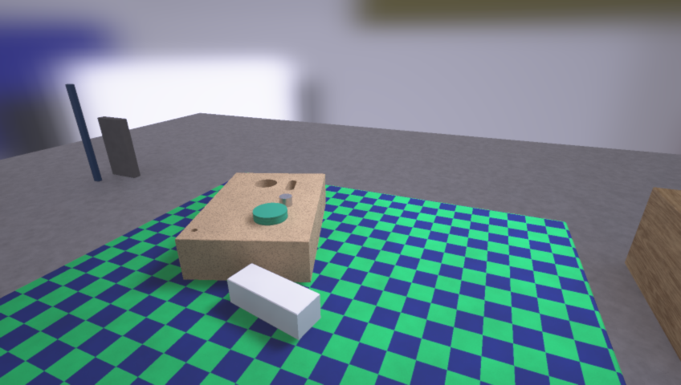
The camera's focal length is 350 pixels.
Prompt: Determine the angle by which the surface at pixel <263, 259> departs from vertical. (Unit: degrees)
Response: 0

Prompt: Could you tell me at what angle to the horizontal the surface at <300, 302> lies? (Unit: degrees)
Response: 0

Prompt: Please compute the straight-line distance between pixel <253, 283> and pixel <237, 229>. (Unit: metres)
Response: 0.080

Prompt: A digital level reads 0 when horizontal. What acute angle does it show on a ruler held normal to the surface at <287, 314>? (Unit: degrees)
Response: 1

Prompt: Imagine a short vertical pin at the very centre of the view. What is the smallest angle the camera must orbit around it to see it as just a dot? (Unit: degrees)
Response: 67

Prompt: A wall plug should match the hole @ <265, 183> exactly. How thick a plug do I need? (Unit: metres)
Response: 0.034

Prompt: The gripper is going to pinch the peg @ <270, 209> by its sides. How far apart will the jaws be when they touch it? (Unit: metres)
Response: 0.043

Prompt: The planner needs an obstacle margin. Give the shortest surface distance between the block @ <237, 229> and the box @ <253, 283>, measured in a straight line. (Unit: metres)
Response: 0.008

